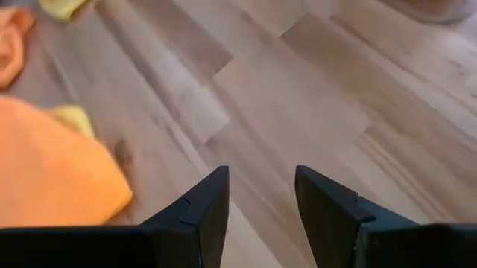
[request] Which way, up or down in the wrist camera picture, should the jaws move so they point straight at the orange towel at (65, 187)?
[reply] down
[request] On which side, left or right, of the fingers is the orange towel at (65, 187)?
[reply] left
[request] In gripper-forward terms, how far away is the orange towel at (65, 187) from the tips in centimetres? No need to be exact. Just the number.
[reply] 9
